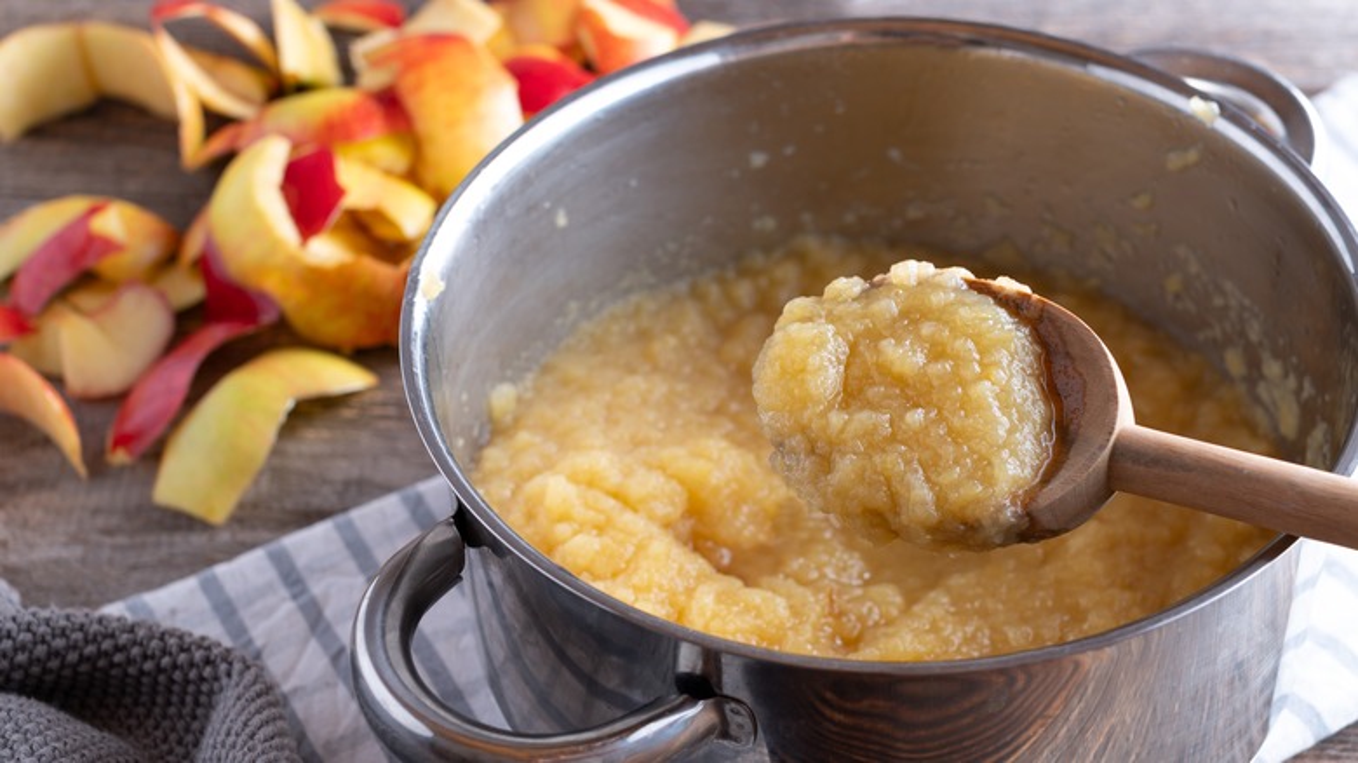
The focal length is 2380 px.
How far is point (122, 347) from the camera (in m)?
0.637
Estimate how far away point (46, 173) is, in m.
0.693
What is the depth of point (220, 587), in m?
0.570
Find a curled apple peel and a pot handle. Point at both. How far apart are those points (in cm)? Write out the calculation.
Curled apple peel: pixel (244, 427), depth ≈ 60.8 cm
Pot handle: pixel (1247, 93), depth ≈ 58.0 cm
Difference across the image ≈ 26.2 cm
Depth difference = 60.8 - 58.0 = 2.8 cm
Straight-line distance = √(difference across the image² + depth difference²) = √(26.2² + 2.8²) = 26.3 cm
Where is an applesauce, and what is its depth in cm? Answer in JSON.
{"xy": [786, 567], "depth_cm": 54.1}
